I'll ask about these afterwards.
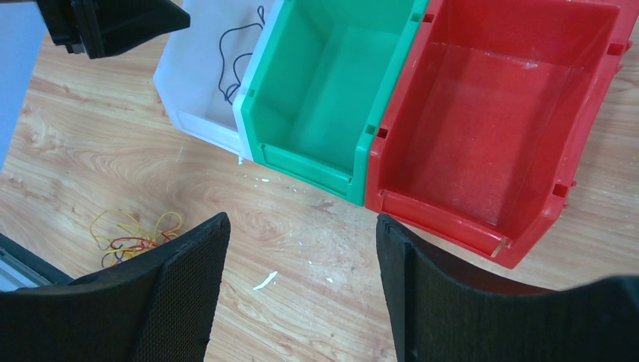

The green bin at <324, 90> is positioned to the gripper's right.
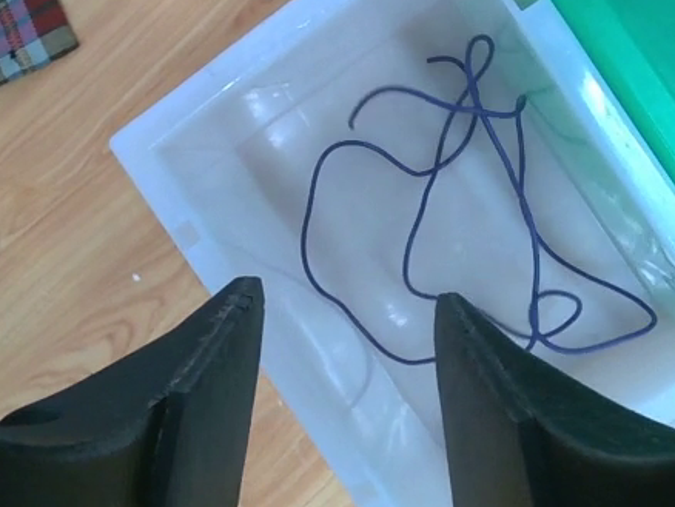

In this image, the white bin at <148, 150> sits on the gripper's left.
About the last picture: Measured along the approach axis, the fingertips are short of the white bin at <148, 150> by 5.1 cm.
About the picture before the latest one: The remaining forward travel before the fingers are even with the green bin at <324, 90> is 21.0 cm.
